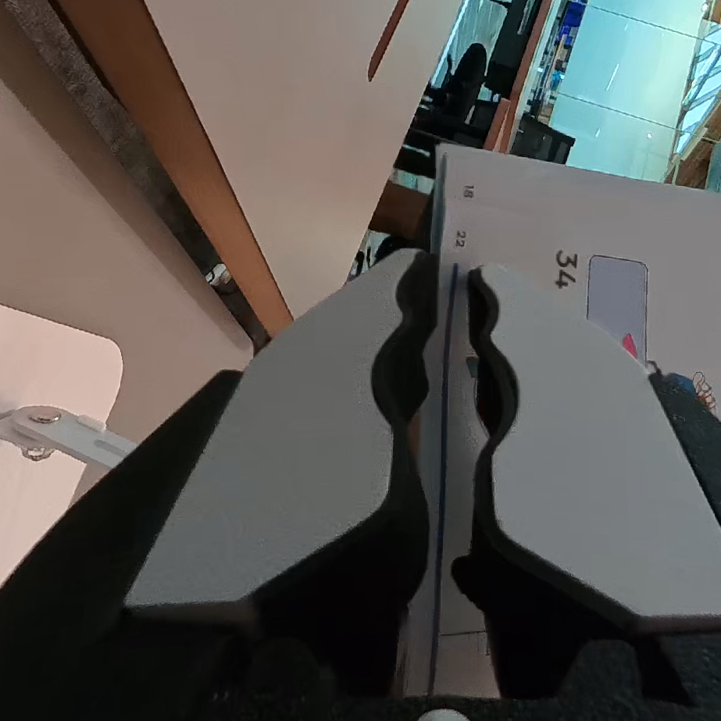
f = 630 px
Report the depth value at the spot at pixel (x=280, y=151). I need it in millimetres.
305 mm
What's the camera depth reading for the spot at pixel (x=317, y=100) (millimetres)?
329 mm
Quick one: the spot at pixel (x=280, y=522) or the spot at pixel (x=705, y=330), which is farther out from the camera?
the spot at pixel (x=705, y=330)
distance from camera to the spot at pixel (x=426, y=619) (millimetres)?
126 mm
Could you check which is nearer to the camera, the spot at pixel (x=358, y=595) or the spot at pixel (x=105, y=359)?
the spot at pixel (x=358, y=595)
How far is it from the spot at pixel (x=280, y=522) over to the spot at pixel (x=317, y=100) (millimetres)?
298 mm
